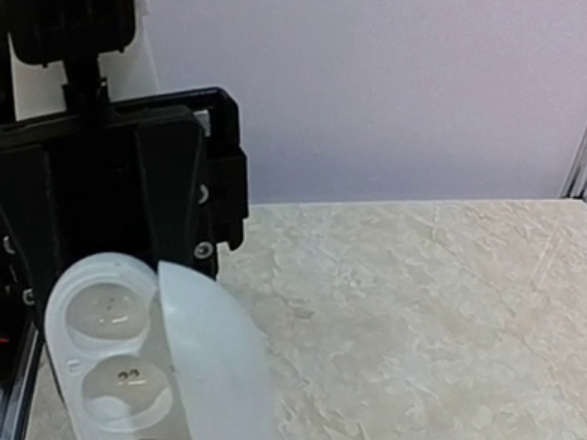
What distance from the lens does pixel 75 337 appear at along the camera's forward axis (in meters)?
0.08

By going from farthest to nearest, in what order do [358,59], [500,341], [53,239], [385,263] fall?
[358,59]
[385,263]
[500,341]
[53,239]

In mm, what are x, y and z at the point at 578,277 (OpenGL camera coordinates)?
(341, -64, -546)

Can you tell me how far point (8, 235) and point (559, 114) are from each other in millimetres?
732

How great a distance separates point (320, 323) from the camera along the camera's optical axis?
0.46 meters

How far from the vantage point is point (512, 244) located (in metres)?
0.59

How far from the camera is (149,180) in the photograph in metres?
0.13

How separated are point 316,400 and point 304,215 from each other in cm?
25.0

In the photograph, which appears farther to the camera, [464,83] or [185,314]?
[464,83]

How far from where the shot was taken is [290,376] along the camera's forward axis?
1.341ft

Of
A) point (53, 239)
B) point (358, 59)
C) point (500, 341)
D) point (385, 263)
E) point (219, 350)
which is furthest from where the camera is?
point (358, 59)

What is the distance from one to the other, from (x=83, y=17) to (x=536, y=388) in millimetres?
451

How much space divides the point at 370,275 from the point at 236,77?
0.26 meters

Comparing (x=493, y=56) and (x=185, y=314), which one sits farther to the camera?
(x=493, y=56)

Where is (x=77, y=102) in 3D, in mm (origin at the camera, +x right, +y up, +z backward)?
(-73, 41, -161)

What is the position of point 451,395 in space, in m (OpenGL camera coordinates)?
(0.136, -0.146, -0.403)

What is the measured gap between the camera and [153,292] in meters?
0.08

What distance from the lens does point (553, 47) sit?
59.9 centimetres

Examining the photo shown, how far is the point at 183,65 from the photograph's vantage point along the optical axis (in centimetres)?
54.2

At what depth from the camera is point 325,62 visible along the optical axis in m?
0.57

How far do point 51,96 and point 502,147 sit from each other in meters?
0.65

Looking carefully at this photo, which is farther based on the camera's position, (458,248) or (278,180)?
(278,180)

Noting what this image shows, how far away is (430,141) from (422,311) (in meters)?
0.27
